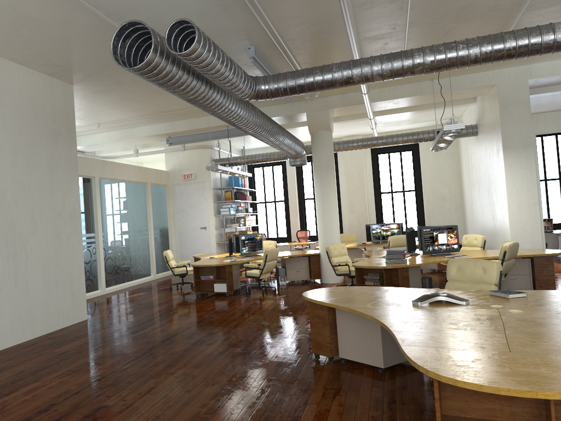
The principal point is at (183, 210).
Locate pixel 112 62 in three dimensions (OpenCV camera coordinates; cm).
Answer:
(-119, -247, 814)

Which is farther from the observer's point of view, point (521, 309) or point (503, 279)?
point (503, 279)

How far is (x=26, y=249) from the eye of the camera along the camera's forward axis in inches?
306

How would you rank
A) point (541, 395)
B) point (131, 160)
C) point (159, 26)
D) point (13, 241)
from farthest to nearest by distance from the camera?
point (131, 160) > point (13, 241) > point (159, 26) > point (541, 395)

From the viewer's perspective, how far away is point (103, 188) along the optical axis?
42.4ft

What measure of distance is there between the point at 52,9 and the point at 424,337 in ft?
17.8

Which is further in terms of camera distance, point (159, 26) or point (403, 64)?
point (159, 26)

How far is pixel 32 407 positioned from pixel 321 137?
30.6 feet

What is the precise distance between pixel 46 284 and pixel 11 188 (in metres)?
1.73

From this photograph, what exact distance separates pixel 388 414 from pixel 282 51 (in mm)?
5920

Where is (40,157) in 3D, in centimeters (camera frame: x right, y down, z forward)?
(-242, -90, 825)

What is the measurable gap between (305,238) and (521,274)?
9.19 meters

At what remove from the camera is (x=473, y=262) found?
5.75 m

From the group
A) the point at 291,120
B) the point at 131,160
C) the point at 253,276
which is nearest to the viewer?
the point at 253,276

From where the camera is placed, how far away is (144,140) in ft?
45.7

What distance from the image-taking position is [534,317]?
12.7 ft

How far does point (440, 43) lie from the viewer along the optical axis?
8250 millimetres

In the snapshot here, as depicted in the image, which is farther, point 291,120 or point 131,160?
point 131,160

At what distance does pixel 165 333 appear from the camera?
753 centimetres

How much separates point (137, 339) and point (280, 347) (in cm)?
217

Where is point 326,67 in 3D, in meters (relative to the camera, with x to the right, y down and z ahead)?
(1.93, -1.93, 6.57)

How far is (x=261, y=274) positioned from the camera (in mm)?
10534

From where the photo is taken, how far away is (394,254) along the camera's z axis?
27.6ft
